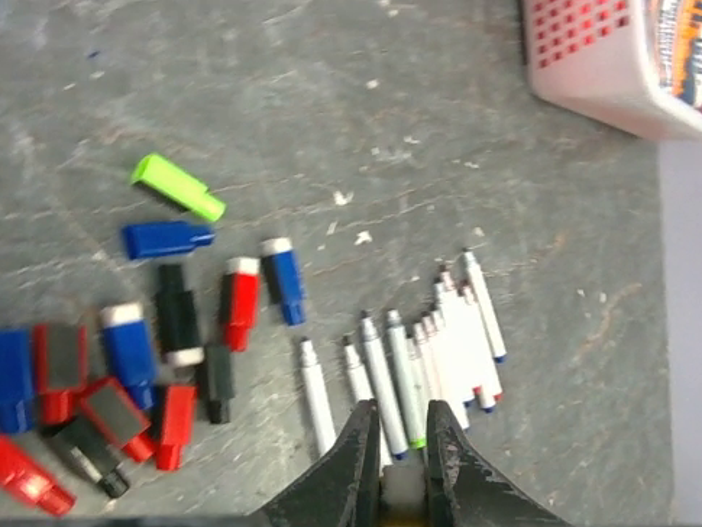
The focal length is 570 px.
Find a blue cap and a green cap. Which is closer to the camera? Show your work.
Blue cap: at (7, 348), depth ≈ 17.8 cm
Green cap: at (155, 173), depth ≈ 21.6 cm
Comparison: 17.8 < 21.6
Answer: blue cap
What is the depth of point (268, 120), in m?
0.269
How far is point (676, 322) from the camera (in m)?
0.714
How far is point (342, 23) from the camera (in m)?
0.306
